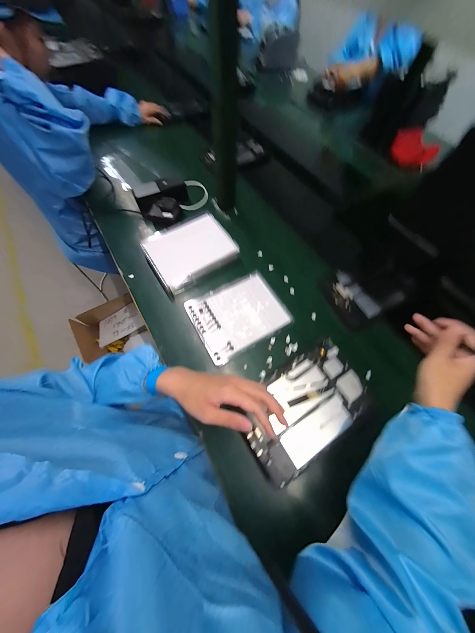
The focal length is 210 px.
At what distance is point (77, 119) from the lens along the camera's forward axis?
56.7 cm

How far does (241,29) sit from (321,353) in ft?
6.88

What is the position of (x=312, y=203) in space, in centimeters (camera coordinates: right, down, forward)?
(27.5, -41.4, 78.2)

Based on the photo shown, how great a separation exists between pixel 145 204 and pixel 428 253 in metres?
0.78

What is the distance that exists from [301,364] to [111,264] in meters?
1.01

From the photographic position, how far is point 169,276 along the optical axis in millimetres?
532

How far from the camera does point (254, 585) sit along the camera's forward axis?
20.0cm

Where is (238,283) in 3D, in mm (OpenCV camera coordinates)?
(1, -86, 549)

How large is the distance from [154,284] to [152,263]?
0.05 m

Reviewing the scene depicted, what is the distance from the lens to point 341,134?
1158 millimetres

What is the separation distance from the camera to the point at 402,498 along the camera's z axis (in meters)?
0.27

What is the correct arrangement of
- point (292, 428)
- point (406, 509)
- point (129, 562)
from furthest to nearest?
point (292, 428) → point (406, 509) → point (129, 562)

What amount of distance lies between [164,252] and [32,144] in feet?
1.49

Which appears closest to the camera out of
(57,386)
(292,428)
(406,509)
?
(406,509)

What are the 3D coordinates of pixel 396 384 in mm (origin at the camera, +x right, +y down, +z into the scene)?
(385, 164, 517)

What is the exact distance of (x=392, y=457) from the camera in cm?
29.3

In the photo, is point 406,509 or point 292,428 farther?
point 292,428

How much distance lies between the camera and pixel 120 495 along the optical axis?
201 mm

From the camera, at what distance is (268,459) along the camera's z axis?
35.8 cm

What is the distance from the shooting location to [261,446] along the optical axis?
36.5cm

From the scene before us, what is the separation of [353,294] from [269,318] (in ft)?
0.75

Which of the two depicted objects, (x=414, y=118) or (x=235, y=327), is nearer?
(x=235, y=327)

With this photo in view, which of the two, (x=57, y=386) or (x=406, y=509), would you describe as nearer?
(x=406, y=509)
